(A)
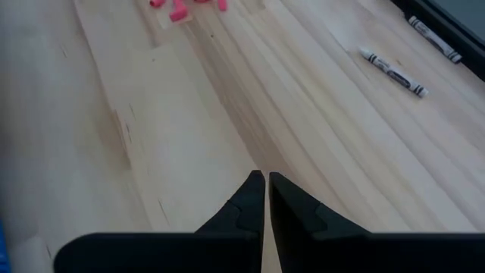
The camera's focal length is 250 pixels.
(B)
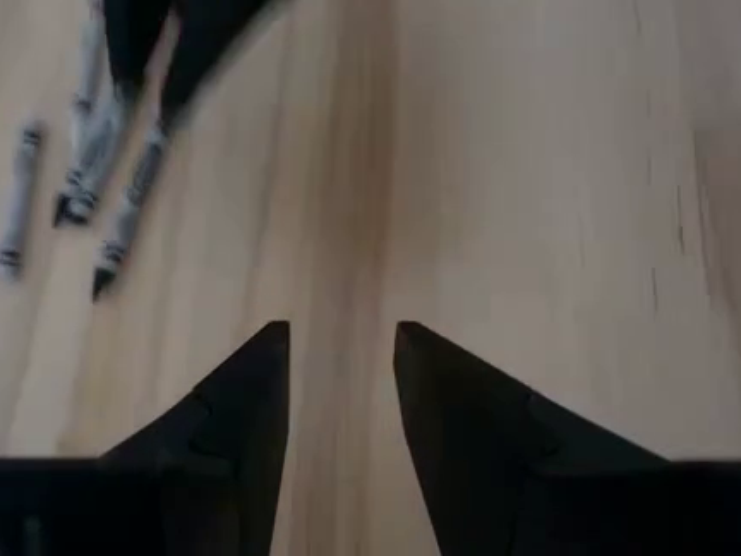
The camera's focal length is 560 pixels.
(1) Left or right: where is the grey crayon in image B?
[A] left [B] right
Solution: [A] left
